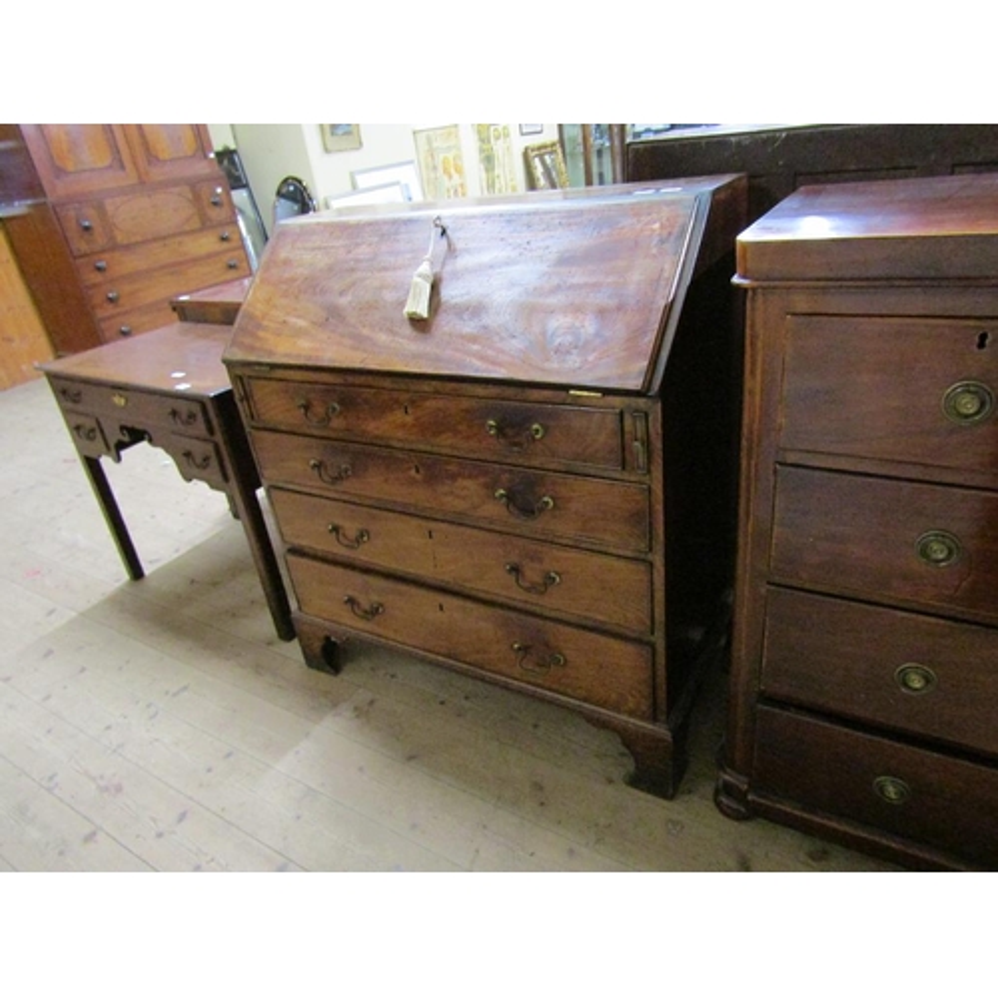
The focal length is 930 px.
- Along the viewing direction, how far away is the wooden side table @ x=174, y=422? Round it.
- 240 centimeters
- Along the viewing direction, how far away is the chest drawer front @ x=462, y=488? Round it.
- 190 centimeters
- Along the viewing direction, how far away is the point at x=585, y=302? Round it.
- 169 centimeters
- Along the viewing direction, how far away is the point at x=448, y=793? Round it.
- 209 centimeters
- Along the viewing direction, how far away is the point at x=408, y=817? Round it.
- 205 centimeters
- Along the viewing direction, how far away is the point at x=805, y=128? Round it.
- 190 centimeters
